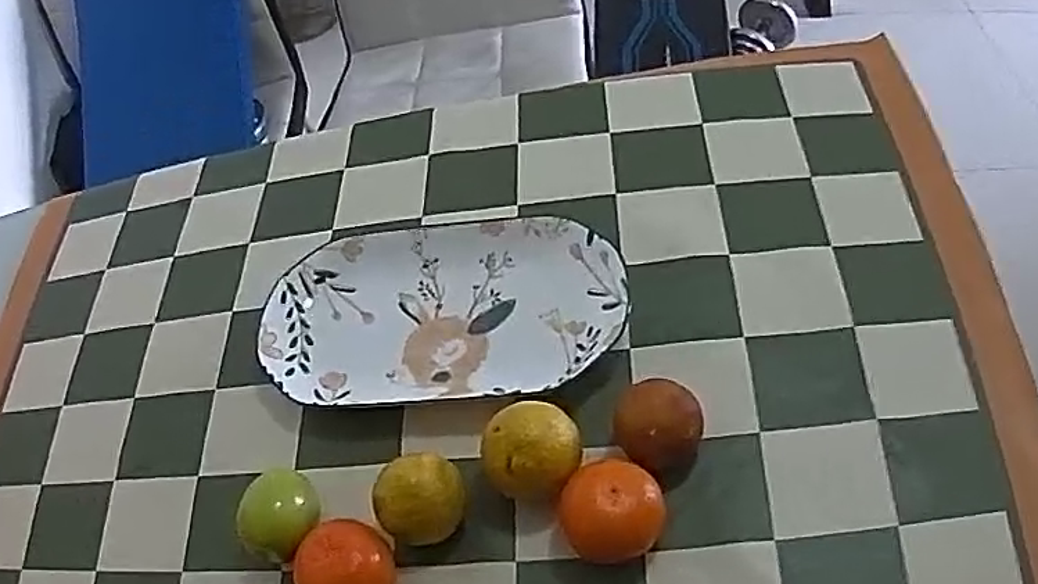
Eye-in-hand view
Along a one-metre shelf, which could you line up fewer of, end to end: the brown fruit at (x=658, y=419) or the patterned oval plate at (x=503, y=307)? the patterned oval plate
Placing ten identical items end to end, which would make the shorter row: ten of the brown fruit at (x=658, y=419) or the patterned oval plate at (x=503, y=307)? the brown fruit
